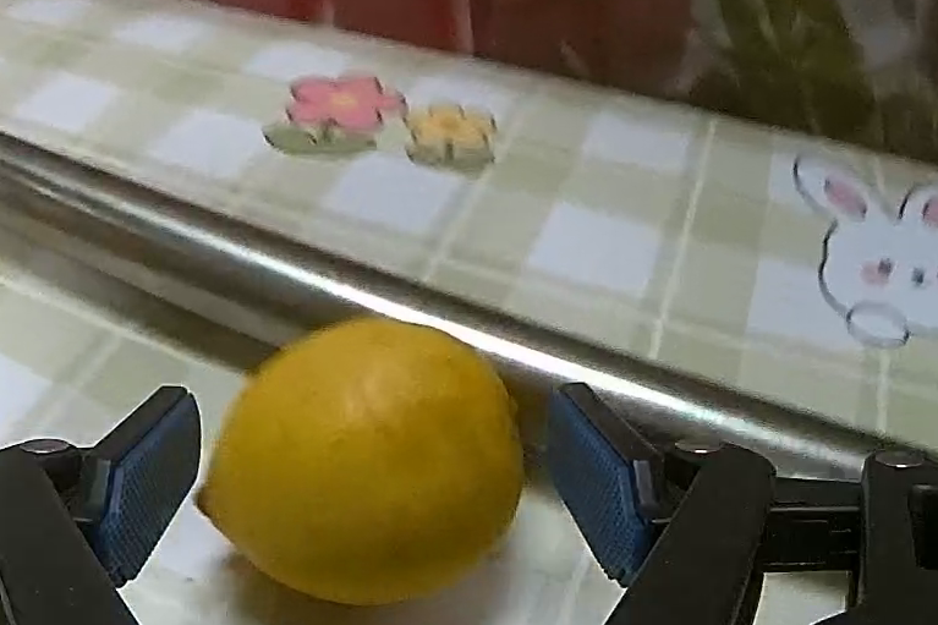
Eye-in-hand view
A gripper closing on the yellow lemon needs an opening of about six centimetres.
Given the long metal pole and the checked tablecloth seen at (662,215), the farther one from the lens is the checked tablecloth.
Looking through the camera, the yellow lemon is about fifteen centimetres away.
